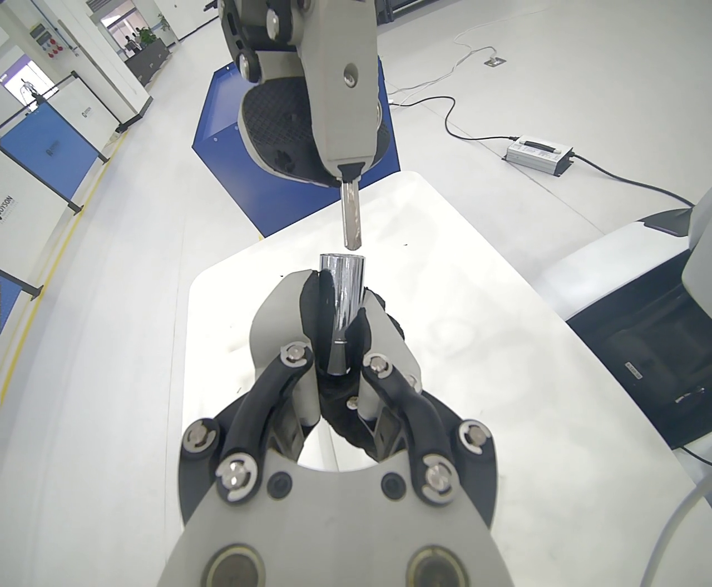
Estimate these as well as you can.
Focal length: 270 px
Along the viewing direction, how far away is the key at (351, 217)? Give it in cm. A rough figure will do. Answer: roughly 11 centimetres
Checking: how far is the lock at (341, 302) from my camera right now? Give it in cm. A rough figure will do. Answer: roughly 11 centimetres
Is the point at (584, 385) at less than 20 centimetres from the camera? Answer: no
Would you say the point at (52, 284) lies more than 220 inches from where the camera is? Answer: no
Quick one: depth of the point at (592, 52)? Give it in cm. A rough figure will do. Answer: roughly 160 centimetres
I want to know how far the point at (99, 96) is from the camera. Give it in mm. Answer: roughly 4289 millimetres
